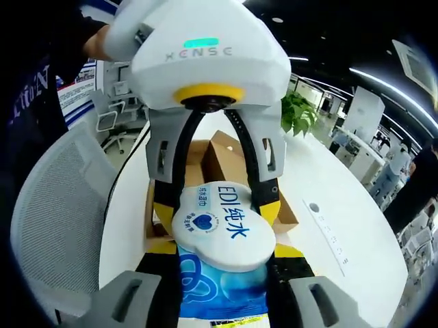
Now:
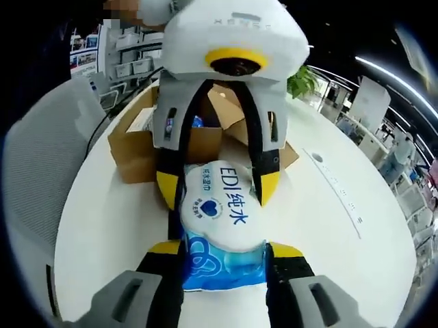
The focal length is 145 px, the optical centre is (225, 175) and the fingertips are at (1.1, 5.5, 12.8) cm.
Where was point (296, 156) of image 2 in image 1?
[295, 223]
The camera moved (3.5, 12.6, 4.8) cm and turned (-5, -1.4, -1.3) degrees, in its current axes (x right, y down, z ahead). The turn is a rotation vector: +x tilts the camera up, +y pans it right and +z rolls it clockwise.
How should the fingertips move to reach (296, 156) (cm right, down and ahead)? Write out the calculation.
Same point in image 1: (295, 223)
Lens distortion: too large to triangulate
Depth ≈ 24.4 cm
Right of the camera ≈ 13.1 cm
Down from the camera ≈ -3.5 cm
From the fingertips = (right, down, depth) − fingertips = (13.1, -3.5, 24.4) − (1.1, 5.5, 12.8) = (12.0, -9.0, 11.6) cm
Between the fingers? no
